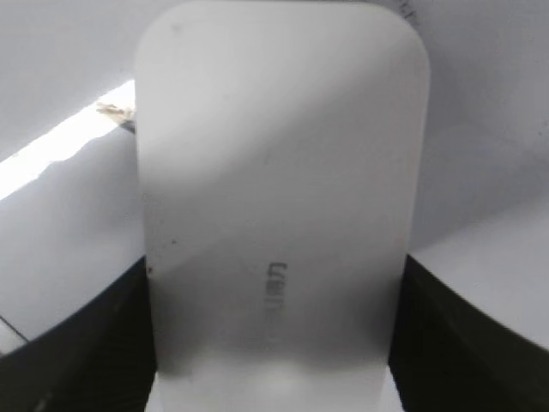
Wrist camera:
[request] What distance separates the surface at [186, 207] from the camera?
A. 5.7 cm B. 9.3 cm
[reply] B
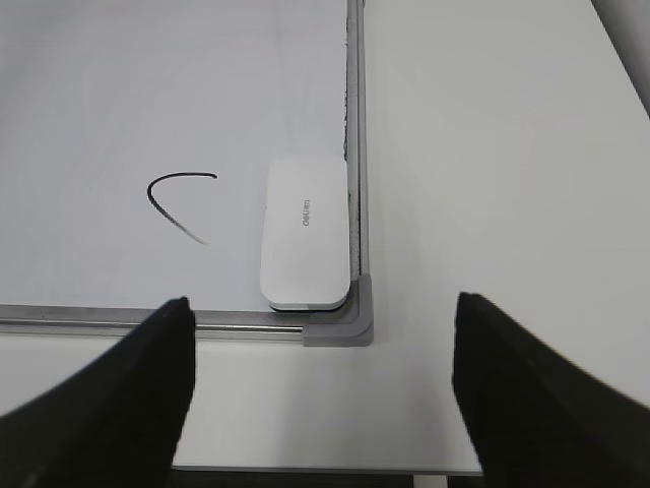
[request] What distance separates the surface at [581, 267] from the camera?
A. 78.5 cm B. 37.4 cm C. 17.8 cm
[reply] B
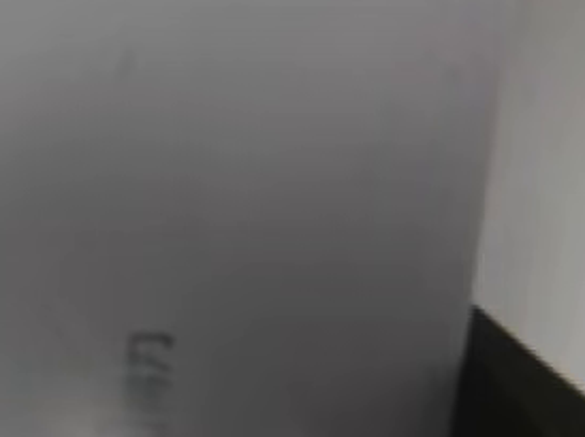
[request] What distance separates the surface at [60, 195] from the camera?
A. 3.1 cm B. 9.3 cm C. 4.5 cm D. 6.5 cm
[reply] B
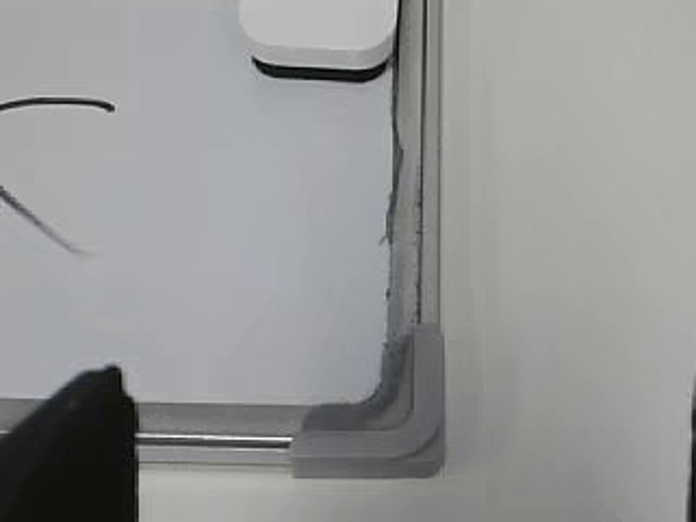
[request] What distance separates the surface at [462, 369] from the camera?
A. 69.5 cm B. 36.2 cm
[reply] B
